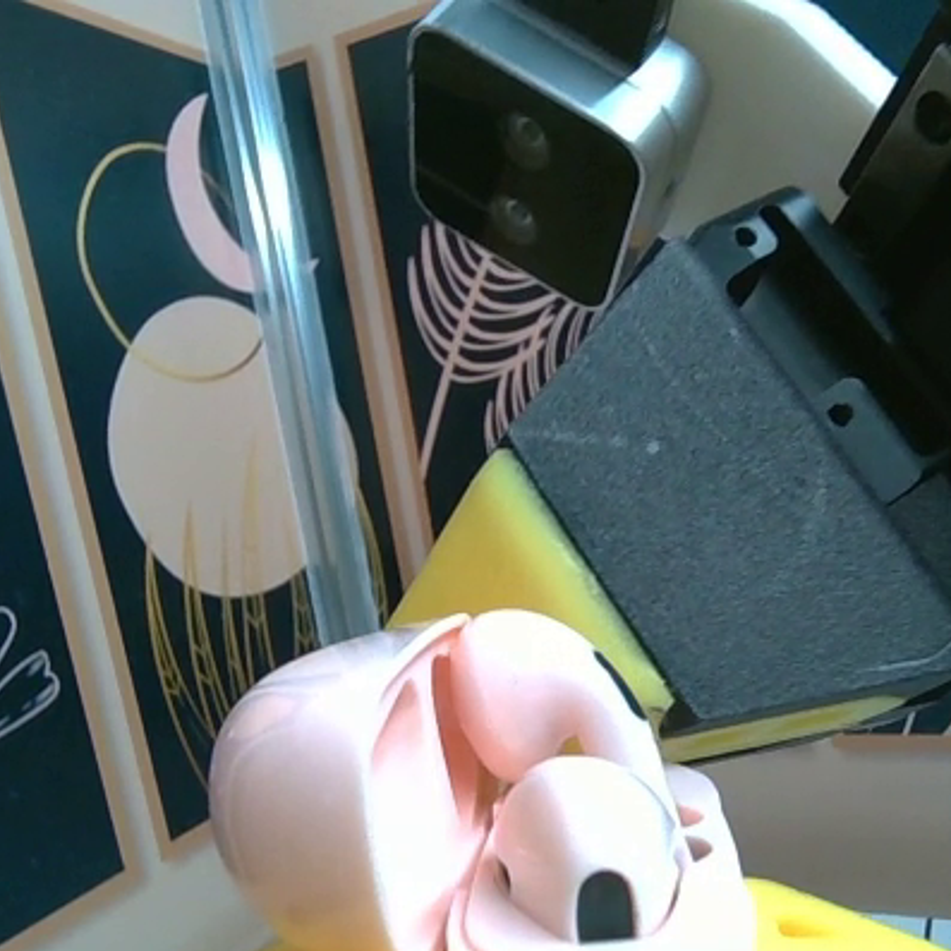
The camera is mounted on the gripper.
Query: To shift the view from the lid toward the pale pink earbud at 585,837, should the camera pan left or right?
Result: right
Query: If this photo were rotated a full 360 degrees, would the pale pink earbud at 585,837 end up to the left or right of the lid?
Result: right
